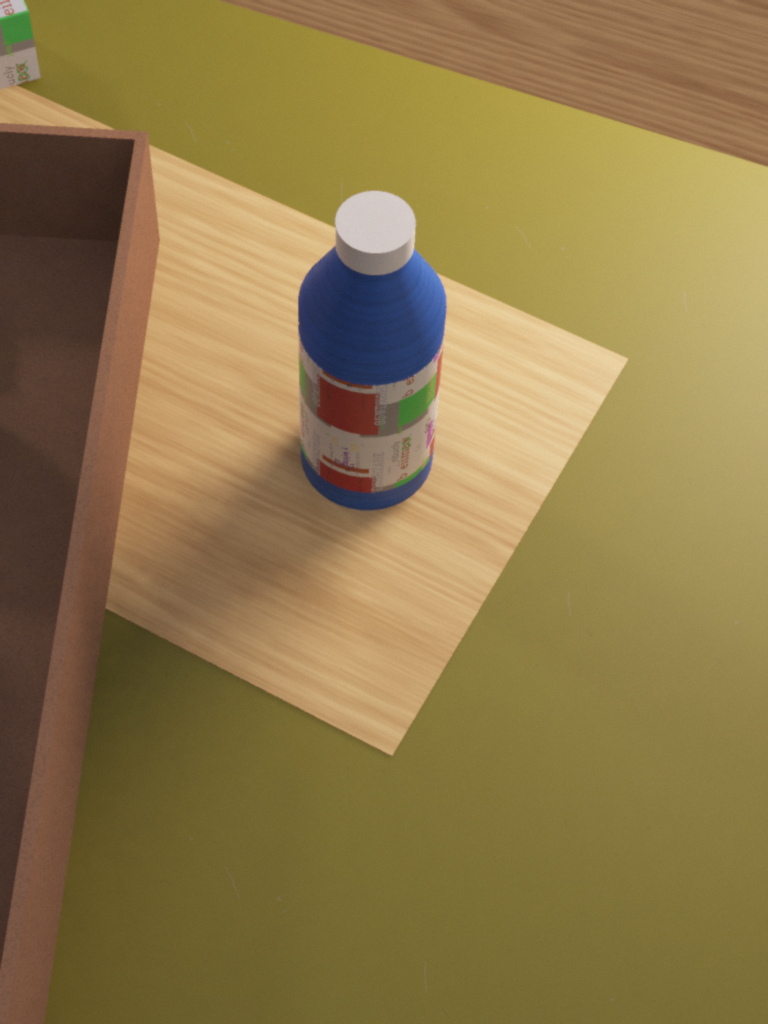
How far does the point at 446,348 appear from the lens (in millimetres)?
881

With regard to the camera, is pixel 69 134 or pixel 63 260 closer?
pixel 69 134

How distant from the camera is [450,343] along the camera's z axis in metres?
0.88

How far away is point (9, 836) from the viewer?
29.46 inches

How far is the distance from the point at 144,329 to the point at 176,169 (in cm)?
10.2

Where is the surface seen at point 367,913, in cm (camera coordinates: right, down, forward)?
(-0.6, 15.6, 74.0)

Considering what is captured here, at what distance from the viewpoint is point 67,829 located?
29.16 inches

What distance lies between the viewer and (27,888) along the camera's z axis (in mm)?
663

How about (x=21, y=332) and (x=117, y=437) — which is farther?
(x=21, y=332)

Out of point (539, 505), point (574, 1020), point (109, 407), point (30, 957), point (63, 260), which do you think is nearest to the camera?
point (30, 957)

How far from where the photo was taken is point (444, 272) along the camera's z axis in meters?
0.91

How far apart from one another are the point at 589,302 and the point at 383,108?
155 mm

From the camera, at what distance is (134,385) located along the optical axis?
0.85m

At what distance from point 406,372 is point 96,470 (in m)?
0.13

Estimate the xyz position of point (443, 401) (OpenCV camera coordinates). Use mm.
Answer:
(27, -50, 865)

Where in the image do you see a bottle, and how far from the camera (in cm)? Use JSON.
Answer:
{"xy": [370, 358], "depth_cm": 73.8}

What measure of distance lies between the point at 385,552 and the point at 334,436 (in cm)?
6.3

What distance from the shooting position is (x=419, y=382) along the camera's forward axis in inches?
30.06
